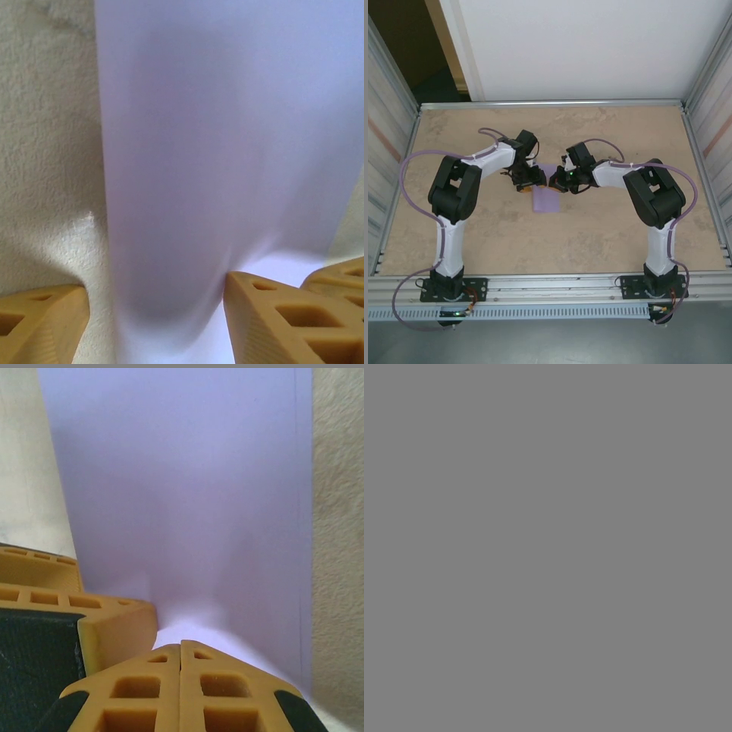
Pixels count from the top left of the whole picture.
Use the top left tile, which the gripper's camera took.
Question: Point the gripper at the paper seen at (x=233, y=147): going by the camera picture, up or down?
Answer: up

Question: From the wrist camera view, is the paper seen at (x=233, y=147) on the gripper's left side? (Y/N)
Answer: N

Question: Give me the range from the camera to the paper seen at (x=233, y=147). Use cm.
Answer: 6.9

